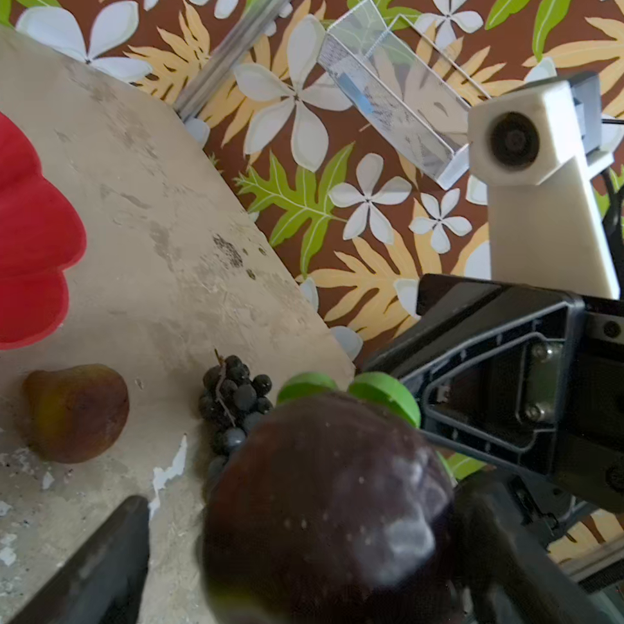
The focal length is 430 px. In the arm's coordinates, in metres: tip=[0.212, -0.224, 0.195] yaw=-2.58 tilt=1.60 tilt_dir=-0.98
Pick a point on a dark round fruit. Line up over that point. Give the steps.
Dark round fruit: pixel (326, 547)
Where the gripper would land: (305, 527)
Gap right in the picture ≈ -0.005 m (measured in the arm's xy plane; from this camera angle, the point appears right of the landing spot)
Gap up in the picture ≈ -0.011 m
Picture right, in the arm's axes = (cos(yaw), sin(yaw)) = (cos(-2.58), sin(-2.58)) = (-0.846, -0.533)
Picture up, in the arm's axes = (-sin(yaw), cos(yaw)) = (0.533, -0.846)
Move = gap right · picture right + gap up · picture up = -0.005 · (-0.846, -0.533) + (-0.011) · (0.533, -0.846) = (-0.002, 0.012) m
Goal = tip + move = (0.212, -0.224) + (-0.002, 0.012) = (0.210, -0.212) m
Distance to move = √((-0.002)² + 0.012²) = 0.012 m
Lined up to begin with (within 0.02 m)? 0.012 < 0.02, so yes
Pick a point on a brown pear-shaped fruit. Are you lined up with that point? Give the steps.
Brown pear-shaped fruit: pixel (78, 398)
Where the gripper would land: (305, 527)
Gap right in the picture ≈ -0.036 m
Gap up in the picture ≈ 0.130 m
Picture right, in the arm's axes = (cos(yaw), sin(yaw)) = (cos(-2.58), sin(-2.58)) = (-0.846, -0.533)
Picture up, in the arm's axes = (-sin(yaw), cos(yaw)) = (0.533, -0.846)
Move = gap right · picture right + gap up · picture up = -0.036 · (-0.846, -0.533) + 0.130 · (0.533, -0.846) = (0.100, -0.091) m
Goal = tip + move = (0.212, -0.224) + (0.100, -0.091) = (0.312, -0.315) m
Distance to move = √(0.100² + (-0.091)²) = 0.135 m
Lined up (within 0.02 m)? 0.135 ≥ 0.02, so no
